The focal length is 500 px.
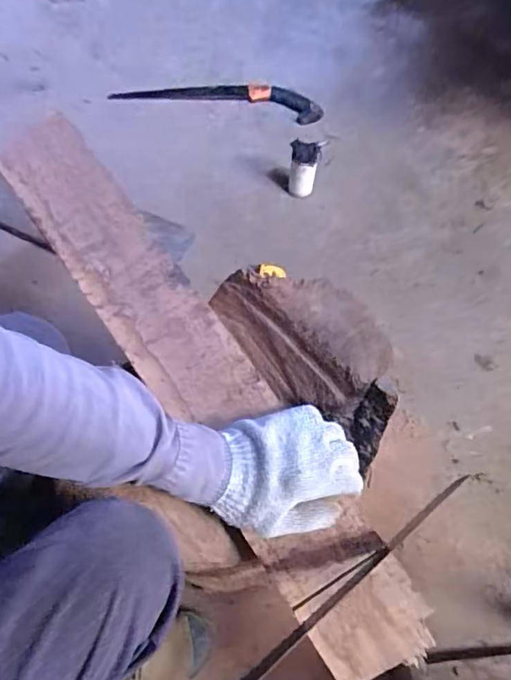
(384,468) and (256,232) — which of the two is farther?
(256,232)

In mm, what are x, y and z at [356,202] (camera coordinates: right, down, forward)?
(220, -297, 1195)

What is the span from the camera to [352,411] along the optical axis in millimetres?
517

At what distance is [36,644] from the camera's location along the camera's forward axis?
11.22 inches

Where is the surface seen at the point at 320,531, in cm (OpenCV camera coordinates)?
(6.1, 18.3, 46.4)

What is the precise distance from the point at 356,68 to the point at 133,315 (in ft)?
3.628

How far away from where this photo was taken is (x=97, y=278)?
24.06 inches

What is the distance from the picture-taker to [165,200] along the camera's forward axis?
118.3 cm

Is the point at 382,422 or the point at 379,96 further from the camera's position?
the point at 379,96

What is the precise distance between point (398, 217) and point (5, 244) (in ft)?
2.831

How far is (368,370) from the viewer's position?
50.1cm

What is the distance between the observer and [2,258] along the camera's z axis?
3.657ft

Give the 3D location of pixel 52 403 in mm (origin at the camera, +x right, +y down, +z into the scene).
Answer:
(-133, 42, 318)

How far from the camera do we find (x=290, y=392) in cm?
53.9

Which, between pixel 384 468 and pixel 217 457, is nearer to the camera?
pixel 217 457

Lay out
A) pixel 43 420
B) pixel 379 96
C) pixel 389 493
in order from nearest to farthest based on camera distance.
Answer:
pixel 43 420 < pixel 389 493 < pixel 379 96

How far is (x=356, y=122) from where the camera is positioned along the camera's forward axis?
1.297 metres

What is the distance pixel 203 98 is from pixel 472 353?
89.4 cm

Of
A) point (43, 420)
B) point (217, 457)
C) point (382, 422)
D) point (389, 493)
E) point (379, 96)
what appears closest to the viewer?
point (43, 420)

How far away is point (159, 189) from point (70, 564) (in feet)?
3.336

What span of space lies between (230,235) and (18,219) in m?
0.457

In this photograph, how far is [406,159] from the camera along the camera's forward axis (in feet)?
4.116

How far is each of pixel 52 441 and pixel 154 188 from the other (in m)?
0.966
